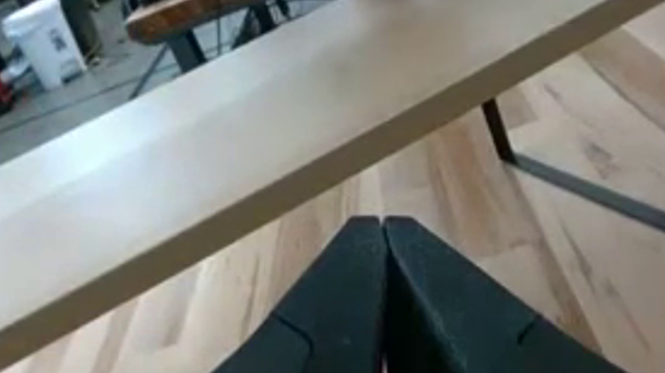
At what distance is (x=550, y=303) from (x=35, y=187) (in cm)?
24.7

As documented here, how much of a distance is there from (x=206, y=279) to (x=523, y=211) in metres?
0.22

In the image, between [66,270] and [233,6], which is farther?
[233,6]

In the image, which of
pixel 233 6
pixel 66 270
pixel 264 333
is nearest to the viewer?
pixel 264 333

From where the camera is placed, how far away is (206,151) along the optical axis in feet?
1.01

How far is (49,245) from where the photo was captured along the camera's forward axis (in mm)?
279

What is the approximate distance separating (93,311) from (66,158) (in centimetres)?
15.1

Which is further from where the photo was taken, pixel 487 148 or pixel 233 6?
pixel 233 6

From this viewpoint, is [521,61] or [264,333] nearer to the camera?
[264,333]

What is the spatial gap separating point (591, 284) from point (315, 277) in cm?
32.7

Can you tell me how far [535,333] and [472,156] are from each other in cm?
48.5

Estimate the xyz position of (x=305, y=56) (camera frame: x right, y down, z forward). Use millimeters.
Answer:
(-13, -63, 374)

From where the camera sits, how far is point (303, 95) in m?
0.32

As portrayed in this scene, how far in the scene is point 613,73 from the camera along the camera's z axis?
0.58 meters

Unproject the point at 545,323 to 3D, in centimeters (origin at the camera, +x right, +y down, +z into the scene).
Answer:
(2.0, 1.3, 7.5)

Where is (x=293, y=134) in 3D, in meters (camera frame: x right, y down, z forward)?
(-0.014, -0.019, 0.287)

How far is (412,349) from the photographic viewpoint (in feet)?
0.28

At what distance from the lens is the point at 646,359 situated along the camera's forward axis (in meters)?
0.33

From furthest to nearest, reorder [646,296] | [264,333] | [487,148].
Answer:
[487,148]
[646,296]
[264,333]

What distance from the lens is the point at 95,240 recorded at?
0.27m

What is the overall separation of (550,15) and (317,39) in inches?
5.27

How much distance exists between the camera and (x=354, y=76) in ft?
1.04

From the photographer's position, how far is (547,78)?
2.017 feet
